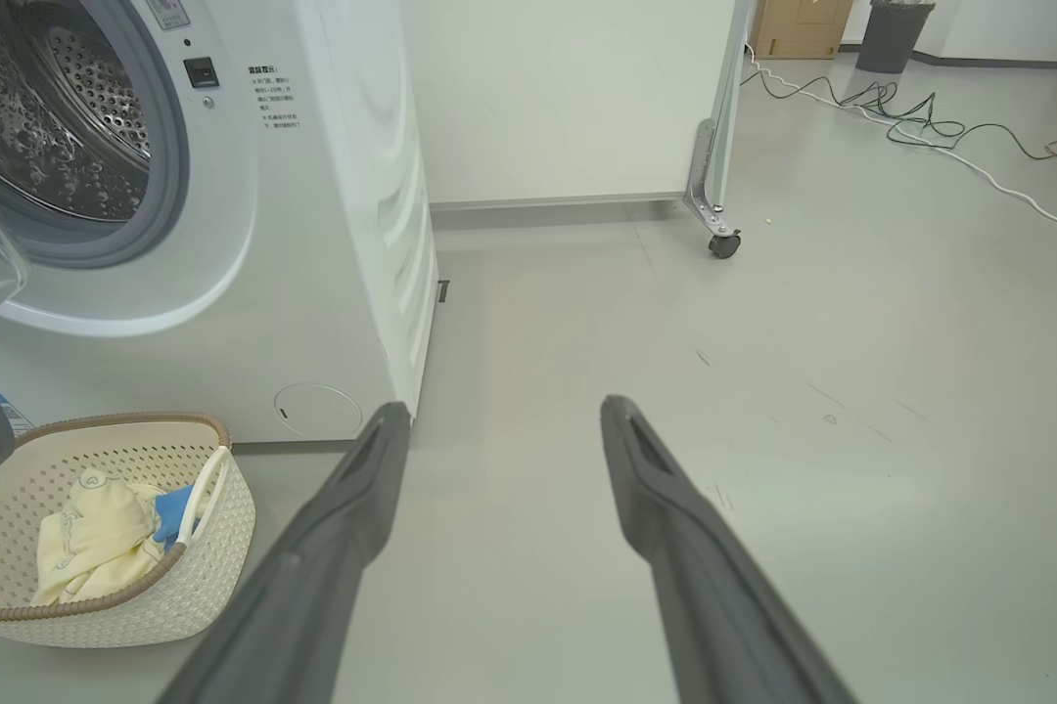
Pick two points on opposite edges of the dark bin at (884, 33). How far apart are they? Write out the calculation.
Actual size ~ 23.3 cm
Opposite edges: (866, 29), (916, 41)
Apparent size = sqrt((916 - 866)**2 + (41 - 29)**2) = 51 px
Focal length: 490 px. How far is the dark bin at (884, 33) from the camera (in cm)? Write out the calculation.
Depth = focal length * actual size / apparent size = 490 * 23.3 / 51 = 223.9 cm
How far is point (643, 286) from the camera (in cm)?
95.0
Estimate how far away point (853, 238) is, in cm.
105.8
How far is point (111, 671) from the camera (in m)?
0.478
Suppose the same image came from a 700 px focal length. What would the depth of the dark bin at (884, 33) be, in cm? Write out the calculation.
Depth = focal length * actual size / apparent size = 700 * 23.3 / 51 = 319.8 cm
